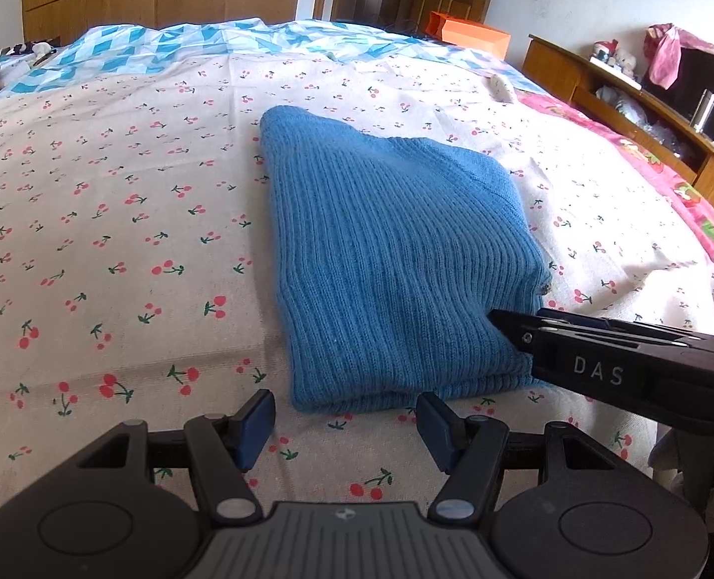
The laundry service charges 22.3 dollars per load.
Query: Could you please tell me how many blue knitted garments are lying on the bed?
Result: Just one
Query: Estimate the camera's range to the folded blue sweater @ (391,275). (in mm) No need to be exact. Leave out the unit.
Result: 170
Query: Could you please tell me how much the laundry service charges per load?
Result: The laundry service charges 22.3 dollars per load.
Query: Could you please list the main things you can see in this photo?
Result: I can see a blue ribbed knit item, a cherry-print sheet, a blue and white checked cloth, an orange object, a wooden cabinet, a pink cloth and black gripper parts.
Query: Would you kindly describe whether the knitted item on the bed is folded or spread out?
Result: The knitted item is folded.
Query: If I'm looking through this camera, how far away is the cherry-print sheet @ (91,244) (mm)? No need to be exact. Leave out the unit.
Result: 195
